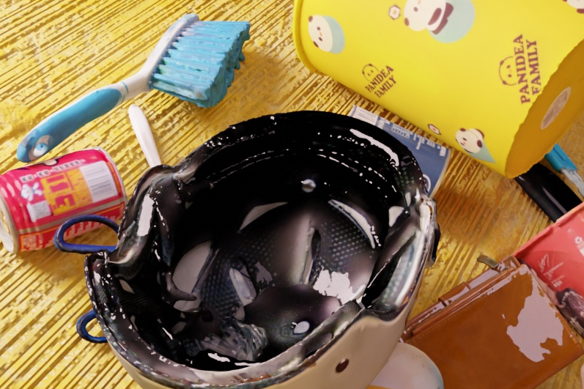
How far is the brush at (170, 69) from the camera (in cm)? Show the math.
Opposite edges: (27, 162), (217, 21)
Physical size across the line of sight ≈ 22.3 cm
Size in pixels = √((217 − 27)² + (162 − 21)²) = 237 px
Focal length ≈ 670 px
Distance from the camera = focal length × physical size / size in pixels = 670 × 22.3 / 237 = 63.0 cm
